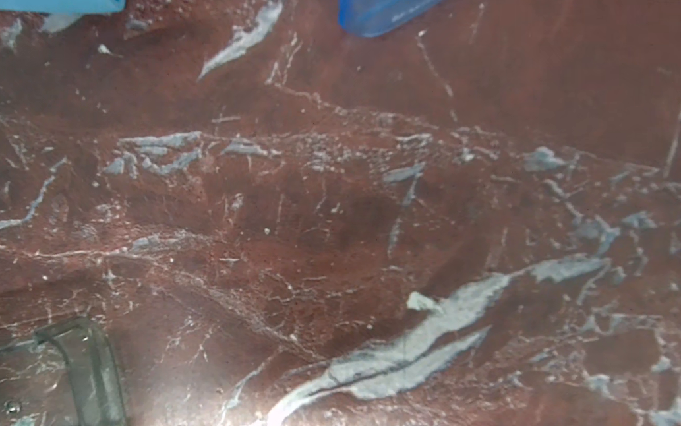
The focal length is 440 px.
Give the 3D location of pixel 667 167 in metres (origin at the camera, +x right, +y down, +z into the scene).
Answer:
(0.094, -0.011, 0.163)

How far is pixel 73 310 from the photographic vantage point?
14.0cm

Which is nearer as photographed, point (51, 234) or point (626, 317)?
point (51, 234)

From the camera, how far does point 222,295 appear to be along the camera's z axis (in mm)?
147

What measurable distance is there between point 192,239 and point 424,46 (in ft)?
0.31

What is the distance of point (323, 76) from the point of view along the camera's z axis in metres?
0.15

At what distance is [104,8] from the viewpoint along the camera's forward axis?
0.450ft

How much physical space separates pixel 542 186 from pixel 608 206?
20 mm

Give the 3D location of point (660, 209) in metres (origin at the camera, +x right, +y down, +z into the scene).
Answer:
(0.093, 0.001, 0.162)

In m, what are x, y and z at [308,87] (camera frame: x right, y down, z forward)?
(-0.012, -0.037, 0.152)

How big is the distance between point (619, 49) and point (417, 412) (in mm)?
120

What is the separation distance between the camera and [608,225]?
0.16m

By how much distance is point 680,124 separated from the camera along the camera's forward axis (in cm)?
16.3

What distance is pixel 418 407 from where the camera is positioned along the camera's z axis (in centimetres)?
15.3

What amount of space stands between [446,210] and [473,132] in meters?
0.02

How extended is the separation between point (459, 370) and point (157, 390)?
10.3 centimetres

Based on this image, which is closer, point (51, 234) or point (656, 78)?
point (51, 234)

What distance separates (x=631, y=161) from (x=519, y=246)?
0.04 meters

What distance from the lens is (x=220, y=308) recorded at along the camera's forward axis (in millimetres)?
146

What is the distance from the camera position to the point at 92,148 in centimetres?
14.3
